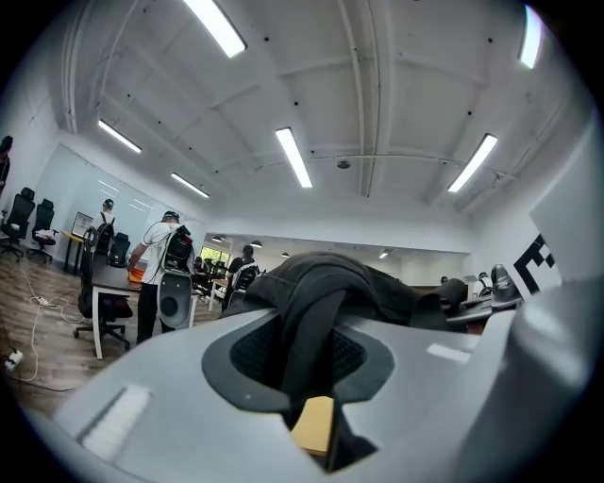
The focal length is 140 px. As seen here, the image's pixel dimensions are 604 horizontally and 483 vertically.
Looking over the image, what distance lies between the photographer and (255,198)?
14.790ft

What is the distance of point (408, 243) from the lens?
2713 millimetres

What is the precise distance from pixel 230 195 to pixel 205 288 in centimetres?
332.1

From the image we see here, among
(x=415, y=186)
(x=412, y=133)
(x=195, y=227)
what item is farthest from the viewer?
(x=195, y=227)

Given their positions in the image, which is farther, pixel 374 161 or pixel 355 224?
pixel 355 224

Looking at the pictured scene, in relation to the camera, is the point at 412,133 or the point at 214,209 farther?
the point at 214,209

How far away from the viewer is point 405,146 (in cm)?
190.1

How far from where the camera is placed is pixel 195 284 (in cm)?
369.4

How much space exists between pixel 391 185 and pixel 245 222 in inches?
164.69

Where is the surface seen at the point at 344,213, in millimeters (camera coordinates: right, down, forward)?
(1159, -622, 3412)

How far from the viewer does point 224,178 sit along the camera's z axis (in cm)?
407.0

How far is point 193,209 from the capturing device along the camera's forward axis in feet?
13.830

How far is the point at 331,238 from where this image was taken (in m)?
3.331

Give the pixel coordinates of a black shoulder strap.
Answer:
(316, 324)

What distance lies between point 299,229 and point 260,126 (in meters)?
2.498

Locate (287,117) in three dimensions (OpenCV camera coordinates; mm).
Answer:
(-189, -2107, 2025)

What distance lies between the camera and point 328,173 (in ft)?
10.285

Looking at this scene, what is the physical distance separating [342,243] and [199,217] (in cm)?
479.9
